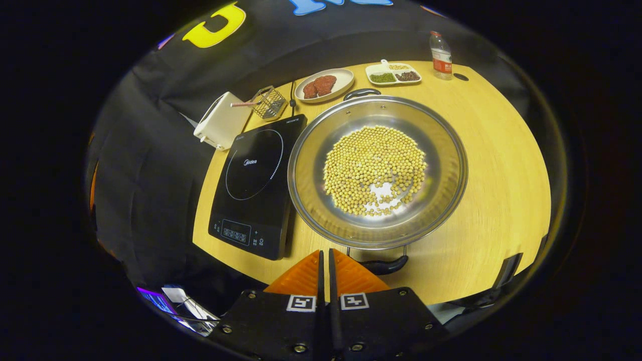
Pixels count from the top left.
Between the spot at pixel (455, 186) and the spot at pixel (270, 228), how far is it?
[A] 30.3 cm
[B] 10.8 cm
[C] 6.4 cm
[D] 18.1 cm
[A] 30.3 cm
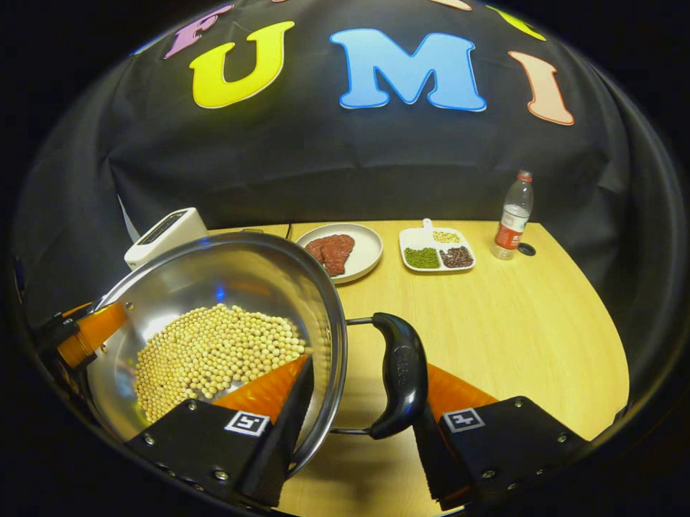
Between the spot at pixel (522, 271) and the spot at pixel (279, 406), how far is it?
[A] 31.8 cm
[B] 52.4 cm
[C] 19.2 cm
[B] 52.4 cm
